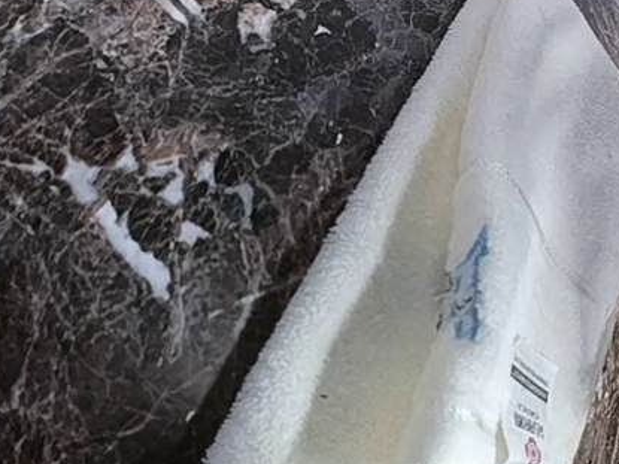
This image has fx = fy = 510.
Okay, the spot at x=158, y=343 versus the spot at x=434, y=270: which one's closer to the camera? Use a full sentence. From the camera's viewpoint, the closer of the spot at x=158, y=343 and the spot at x=434, y=270 is the spot at x=158, y=343.
What's the depth to the spot at x=340, y=206? Measure in centimetres. Use a full sentence. The picture puts the spot at x=340, y=206 at a depth of 14.4 centimetres.
Can you see whether the spot at x=545, y=370 or the spot at x=452, y=267 is farther from the camera? Use a full sentence. Comparing how far the spot at x=545, y=370 and the spot at x=452, y=267 are from the camera, the farther is the spot at x=545, y=370.
Estimate the true distance between the spot at x=545, y=370 and the spot at x=340, y=206. Measure in centimetres. Use a full sentence. Measured in 3D, the distance from the spot at x=545, y=370 to the spot at x=340, y=206 is 9.2 centimetres.
Tell me the distance from the viewpoint to the spot at x=486, y=282. Measure in centimetres. Use a full sentence. From the lens, the spot at x=486, y=282 is about 12.7 centimetres away.
Does the spot at x=322, y=455 fall at a range of less than 6 centimetres from the camera? no
